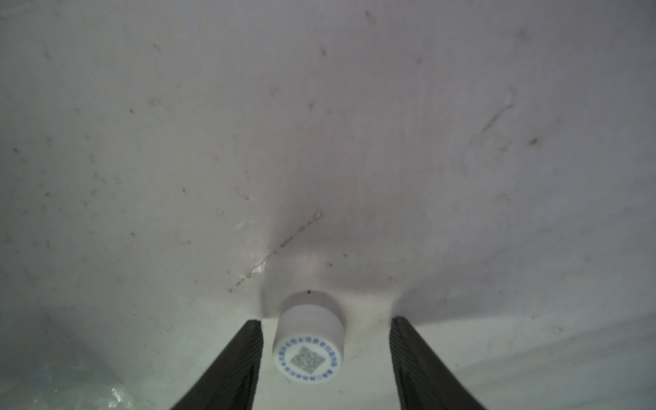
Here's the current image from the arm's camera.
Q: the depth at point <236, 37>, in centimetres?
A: 6.6 cm
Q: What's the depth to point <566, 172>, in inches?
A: 2.9 in
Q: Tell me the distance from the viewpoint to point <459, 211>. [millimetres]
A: 80 mm
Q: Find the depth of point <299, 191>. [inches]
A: 3.2 in
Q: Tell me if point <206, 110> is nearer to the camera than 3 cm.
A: no
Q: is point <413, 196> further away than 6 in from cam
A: no
